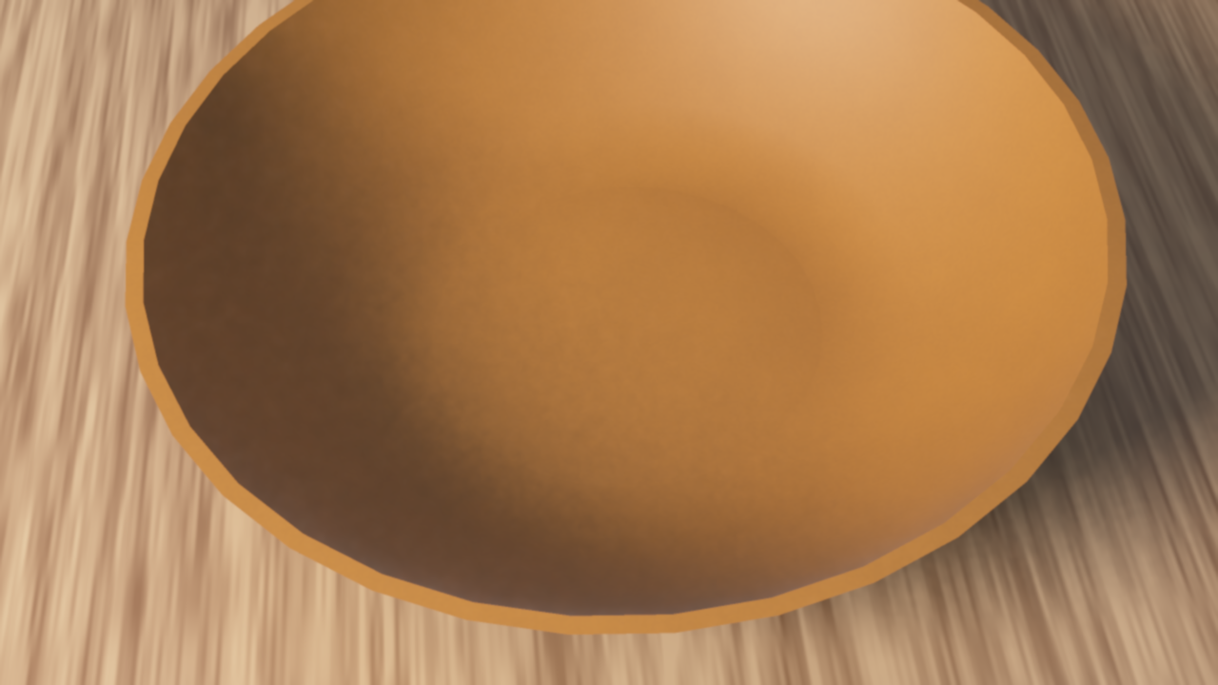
depth reading for the bowl at (624, 294) - 321 millimeters
depth reading for the point at (919, 596) - 281 millimeters
depth reading for the point at (166, 200) - 296 millimeters
depth reading for the point at (571, 97) - 347 millimeters
depth reading for the point at (222, 298) - 298 millimeters
depth reading for the point at (717, 381) - 307 millimeters
the point at (305, 296) depth (from camera) - 312 millimeters
